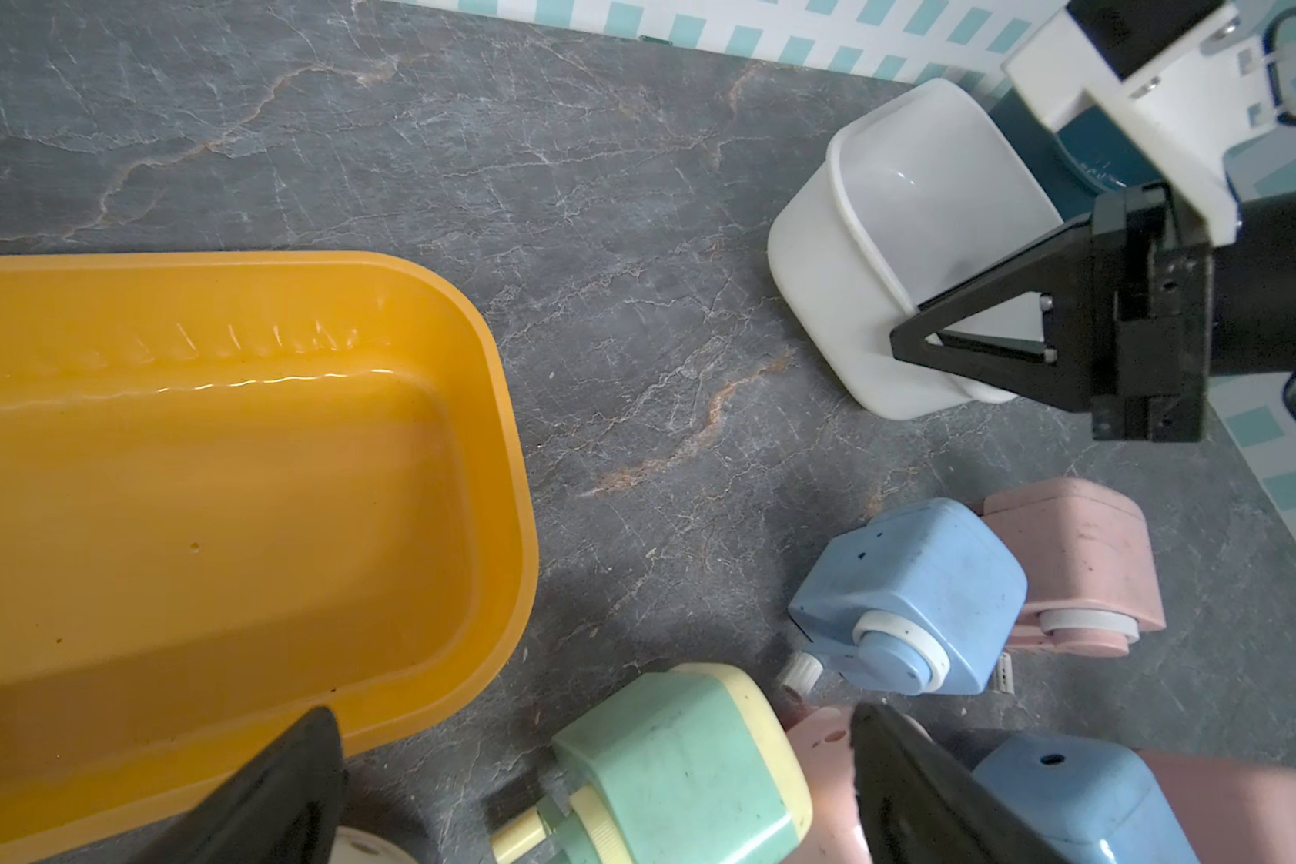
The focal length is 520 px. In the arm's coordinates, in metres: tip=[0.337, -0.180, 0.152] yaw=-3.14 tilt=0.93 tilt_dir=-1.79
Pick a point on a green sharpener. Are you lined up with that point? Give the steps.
Green sharpener: pixel (676, 792)
Spot straight below the gripper: (496, 718)
Gap right in the picture ≈ 0.045 m
Gap up in the picture ≈ -0.017 m
Picture right, in the arm's axes = (cos(yaw), sin(yaw)) = (cos(-3.14), sin(-3.14)) = (-1.000, -0.002)
Picture up, in the arm's axes = (-sin(yaw), cos(yaw)) = (0.002, -1.000)
Move = gap right · picture right + gap up · picture up = 0.045 · (-1.000, -0.002) + (-0.017) · (0.002, -1.000) = (-0.045, 0.017) m
New position = tip + move = (0.337, -0.180) + (-0.045, 0.017) = (0.292, -0.163) m
Distance to move = √((-0.045)² + 0.017²) = 0.048 m
Lined up (within 0.02 m)? 0.048 ≥ 0.02, so no
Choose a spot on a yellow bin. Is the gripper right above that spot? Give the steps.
Yellow bin: pixel (165, 265)
Spot straight below the gripper: (496, 718)
Gap right in the picture ≈ -0.135 m
Gap up in the picture ≈ 0.136 m
Picture right, in the arm's axes = (cos(yaw), sin(yaw)) = (cos(-3.14), sin(-3.14)) = (-1.000, -0.002)
Picture up, in the arm's axes = (-sin(yaw), cos(yaw)) = (0.002, -1.000)
Move = gap right · picture right + gap up · picture up = -0.135 · (-1.000, -0.002) + 0.136 · (0.002, -1.000) = (0.135, -0.136) m
New position = tip + move = (0.337, -0.180) + (0.135, -0.136) = (0.472, -0.316) m
Distance to move = √(0.135² + (-0.136)²) = 0.192 m
Lined up (within 0.02 m)? 0.192 ≥ 0.02, so no
